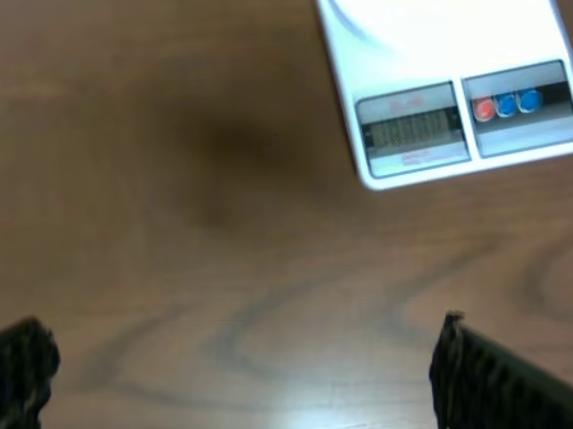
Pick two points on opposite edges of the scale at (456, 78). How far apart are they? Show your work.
True span ≈ 15.4 cm
Edge pixels: (337, 83), (566, 38)
Span in pixels = sqrt((566 - 337)^2 + (83 - 38)^2) = 233 px
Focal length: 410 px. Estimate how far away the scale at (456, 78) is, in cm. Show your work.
Depth = focal length * true span / span in pixels = 410 * 15.4 / 233 = 27.1 cm
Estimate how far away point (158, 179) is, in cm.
30.4
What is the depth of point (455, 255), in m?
0.28
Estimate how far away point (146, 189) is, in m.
0.30
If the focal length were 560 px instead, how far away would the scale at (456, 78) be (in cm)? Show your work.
Depth = focal length * true span / span in pixels = 560 * 15.4 / 233 = 37.0 cm
